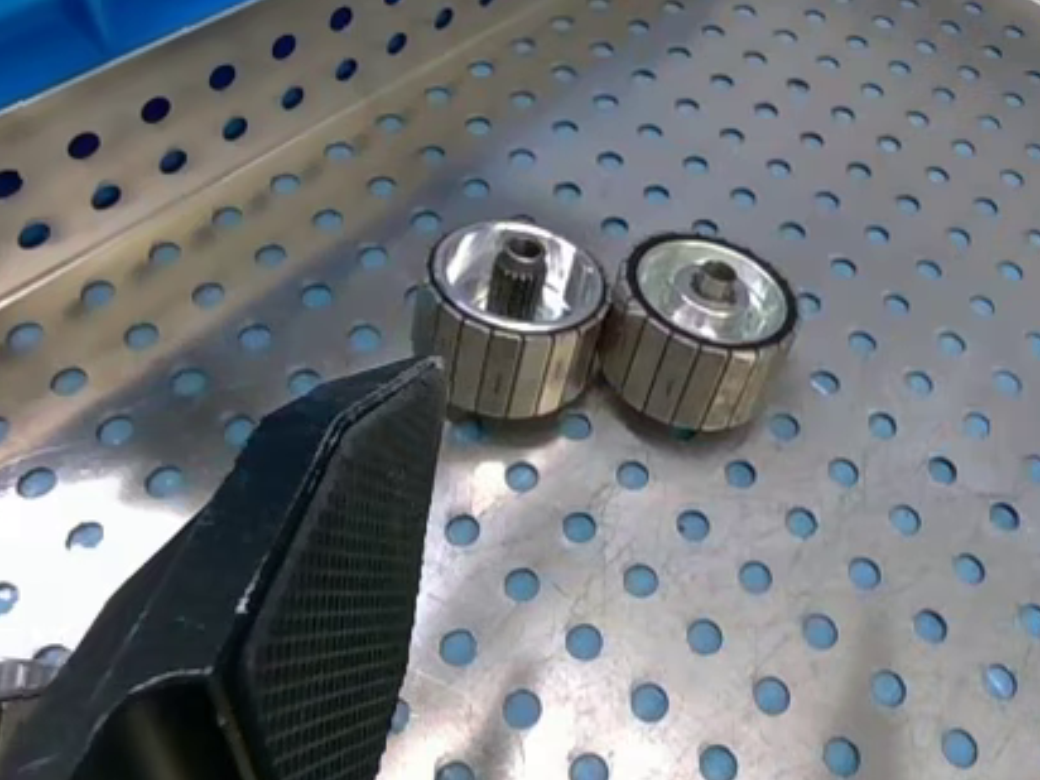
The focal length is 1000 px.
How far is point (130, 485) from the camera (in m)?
0.174
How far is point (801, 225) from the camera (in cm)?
23.4
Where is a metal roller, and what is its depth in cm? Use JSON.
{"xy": [700, 331], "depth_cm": 18.2}
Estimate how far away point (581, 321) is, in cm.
18.0
